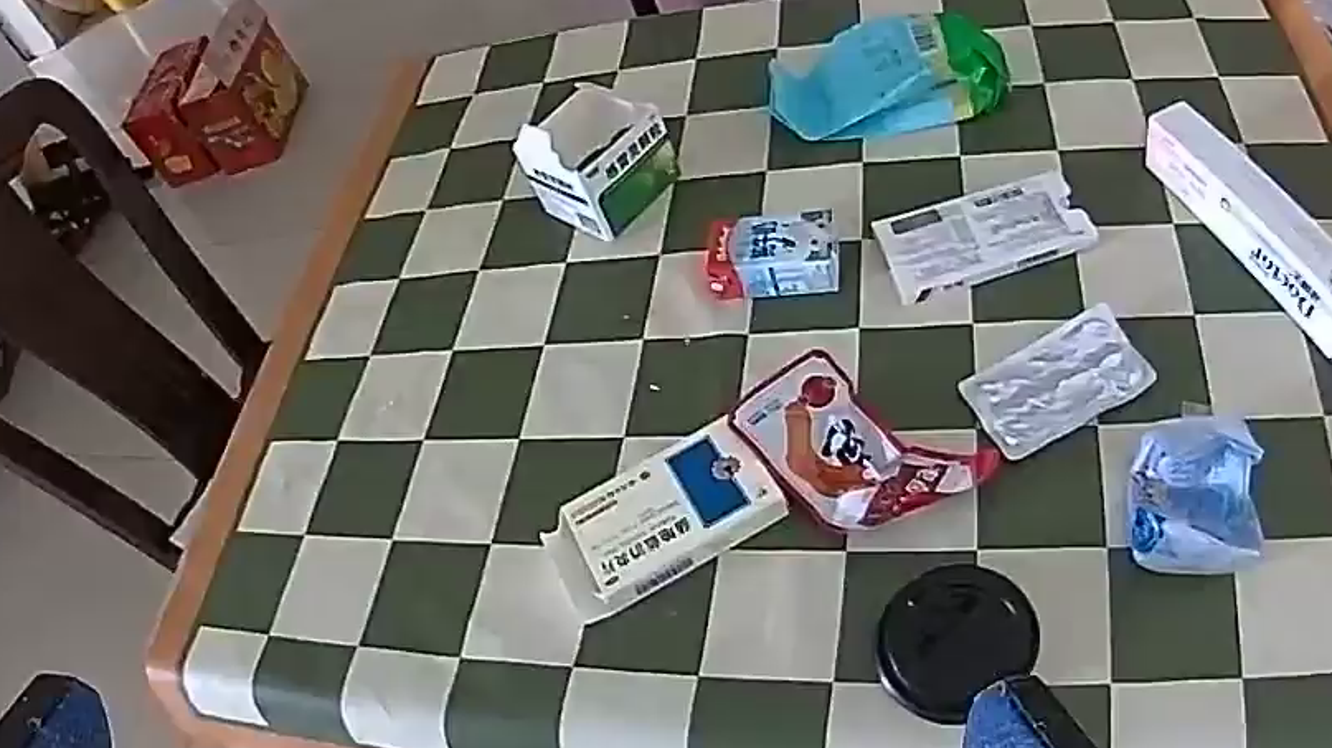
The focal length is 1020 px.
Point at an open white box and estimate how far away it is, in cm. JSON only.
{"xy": [593, 157], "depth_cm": 71.6}
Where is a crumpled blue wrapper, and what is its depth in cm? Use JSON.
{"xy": [1192, 492], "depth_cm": 45.6}
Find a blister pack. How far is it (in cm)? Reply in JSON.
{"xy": [1058, 382], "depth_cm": 55.2}
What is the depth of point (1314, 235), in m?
0.48
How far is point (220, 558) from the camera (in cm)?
71.8
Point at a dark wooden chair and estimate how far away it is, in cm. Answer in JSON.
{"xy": [35, 278], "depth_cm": 106.0}
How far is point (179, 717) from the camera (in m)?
0.69
